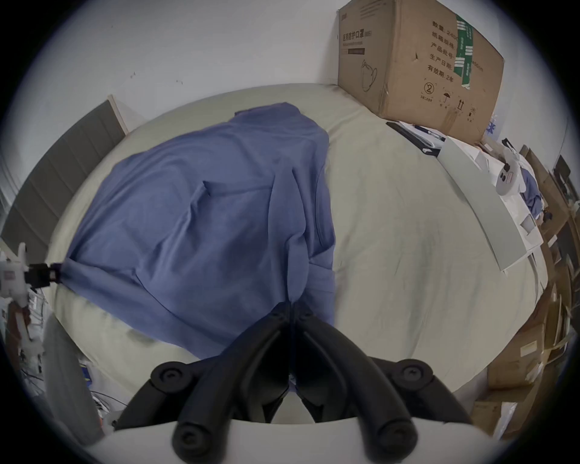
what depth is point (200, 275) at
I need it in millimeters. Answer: 149 millimeters.
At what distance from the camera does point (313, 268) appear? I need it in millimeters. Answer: About 149 millimeters.
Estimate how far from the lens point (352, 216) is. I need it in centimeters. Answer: Looks like 18.8 centimeters.
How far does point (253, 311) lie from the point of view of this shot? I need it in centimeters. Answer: 13.1 centimeters from the camera.
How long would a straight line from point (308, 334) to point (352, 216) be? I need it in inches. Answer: Around 5.9 inches, point to point.
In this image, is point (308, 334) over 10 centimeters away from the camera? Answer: No
